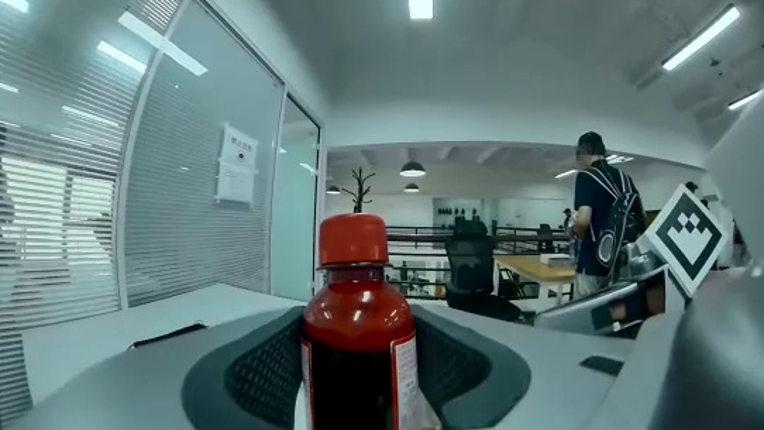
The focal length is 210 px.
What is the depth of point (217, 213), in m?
1.10
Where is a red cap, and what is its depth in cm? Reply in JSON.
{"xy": [348, 237], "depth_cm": 7.6}
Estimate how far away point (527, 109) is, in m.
2.08
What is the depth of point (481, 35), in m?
2.16
